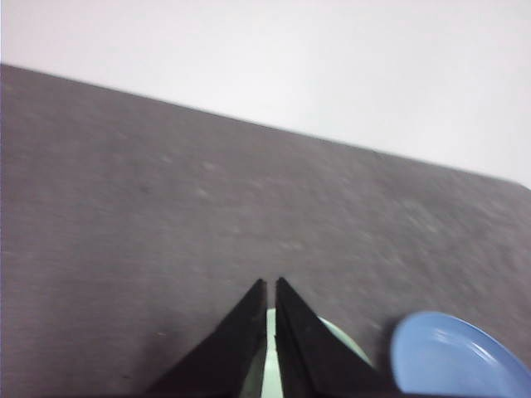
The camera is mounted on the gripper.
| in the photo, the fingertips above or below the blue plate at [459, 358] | above |
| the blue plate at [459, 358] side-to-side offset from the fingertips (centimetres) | right: 21.8 |
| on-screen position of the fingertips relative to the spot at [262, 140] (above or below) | below |
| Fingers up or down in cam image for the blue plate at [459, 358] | down |
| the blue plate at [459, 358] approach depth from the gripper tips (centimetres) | 24.4 |
